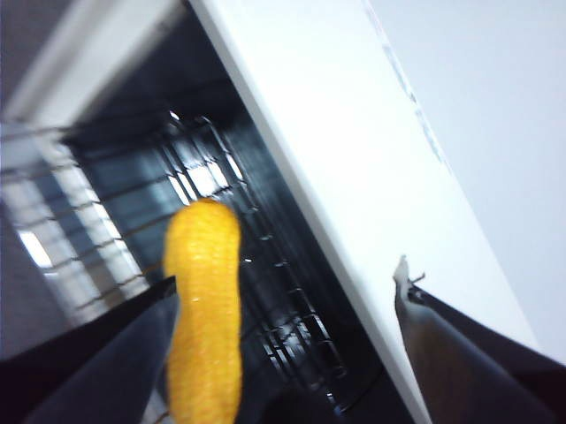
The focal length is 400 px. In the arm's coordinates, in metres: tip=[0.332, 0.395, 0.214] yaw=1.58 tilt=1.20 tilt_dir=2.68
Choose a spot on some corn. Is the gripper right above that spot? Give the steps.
Corn: pixel (206, 310)
Spot straight below the gripper: (289, 287)
Error right in the image ≈ 0.029 m (as if seen from straight overhead; perspective puts the point's pixel left of the landing spot)
Error up in the image ≈ 0.020 m (as if seen from straight overhead; perspective puts the point's pixel below the landing spot)
Image right, in the arm's axes = (cos(yaw), sin(yaw)) = (cos(1.58), sin(1.58)) = (-0.009, 1.000)
Image up, in the arm's axes = (-sin(yaw), cos(yaw)) = (-1.000, -0.009)
Move = error right · image right + error up · image up = 0.029 · (-0.009, 1.000) + 0.020 · (-1.000, -0.009) = (-0.020, 0.029) m
Goal = tip + move = (0.332, 0.395) + (-0.020, 0.029) = (0.312, 0.424) m
Distance to move = √((-0.020)² + 0.029²) = 0.035 m
Lined up (within 0.02 m)? 0.035 ≥ 0.02, so no
